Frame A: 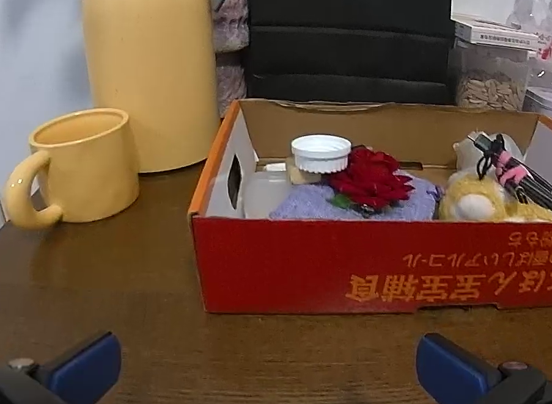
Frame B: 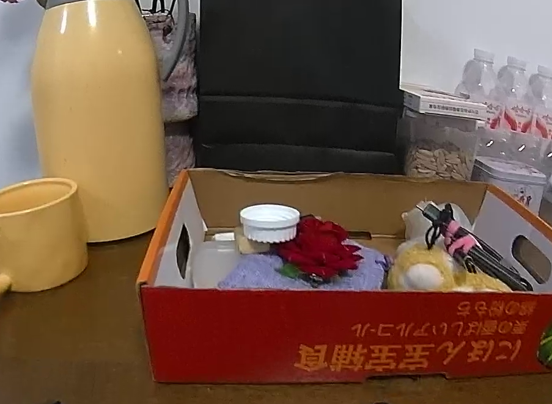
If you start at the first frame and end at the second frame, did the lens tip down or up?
up
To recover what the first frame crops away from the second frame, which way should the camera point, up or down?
up
